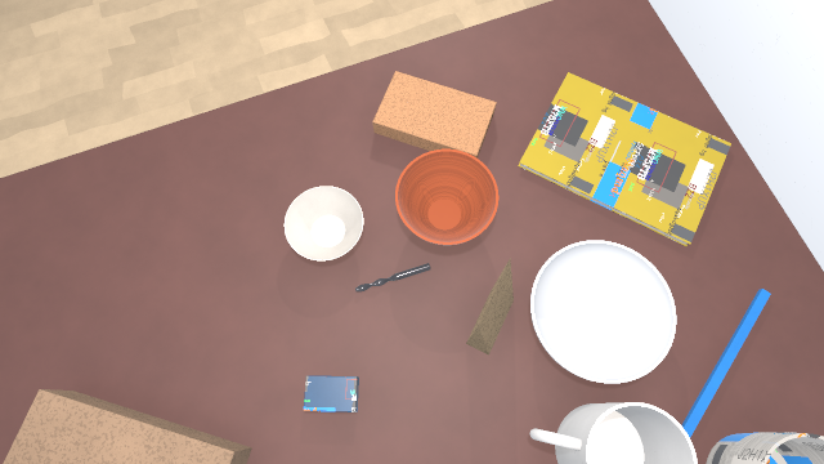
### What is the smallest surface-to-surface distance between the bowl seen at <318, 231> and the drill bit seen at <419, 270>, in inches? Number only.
1.6

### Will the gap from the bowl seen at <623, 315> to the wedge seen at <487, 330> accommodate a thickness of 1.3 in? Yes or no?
no

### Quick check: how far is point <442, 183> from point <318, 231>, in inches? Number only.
6.0

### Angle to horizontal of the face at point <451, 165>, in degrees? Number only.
63

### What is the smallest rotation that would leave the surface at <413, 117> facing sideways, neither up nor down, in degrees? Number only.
90

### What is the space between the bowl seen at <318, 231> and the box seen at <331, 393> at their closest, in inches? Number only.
4.7

